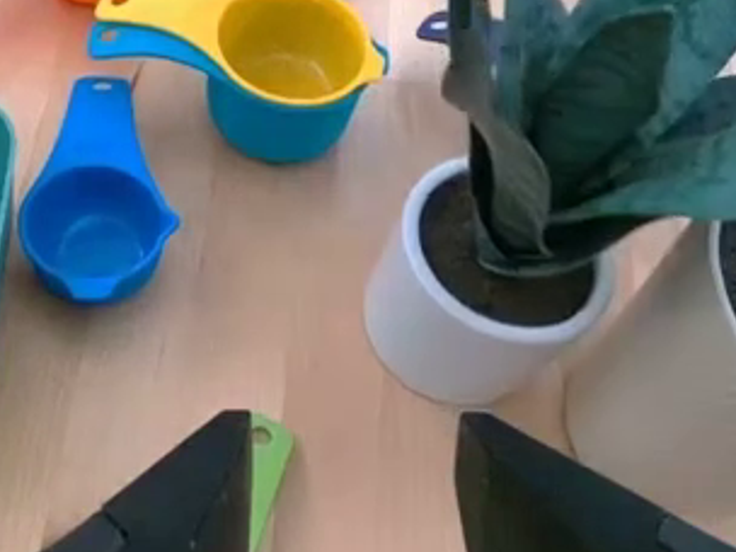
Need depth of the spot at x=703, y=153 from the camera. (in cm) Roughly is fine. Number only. 26
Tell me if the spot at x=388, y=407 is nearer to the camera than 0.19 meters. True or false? False
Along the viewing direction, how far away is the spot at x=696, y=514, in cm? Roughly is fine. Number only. 36
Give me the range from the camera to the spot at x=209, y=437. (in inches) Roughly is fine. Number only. 4
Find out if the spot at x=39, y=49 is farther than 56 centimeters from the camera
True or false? False
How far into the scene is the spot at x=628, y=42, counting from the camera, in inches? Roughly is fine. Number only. 10
